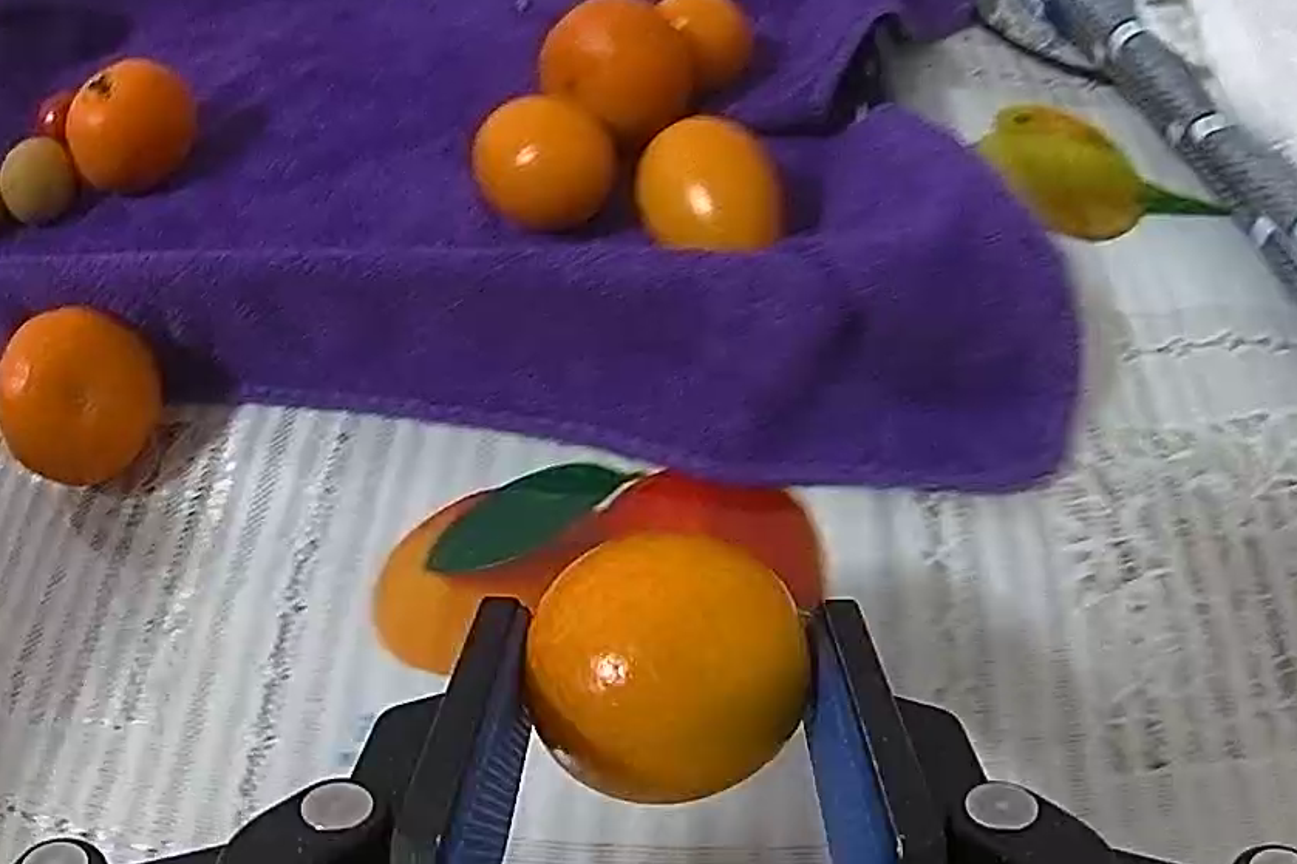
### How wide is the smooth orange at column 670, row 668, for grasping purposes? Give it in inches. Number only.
1.3

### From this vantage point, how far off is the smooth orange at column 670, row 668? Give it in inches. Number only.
4.0

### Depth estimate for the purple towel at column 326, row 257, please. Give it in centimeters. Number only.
18.0

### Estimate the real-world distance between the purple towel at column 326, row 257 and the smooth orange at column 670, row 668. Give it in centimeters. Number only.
11.8

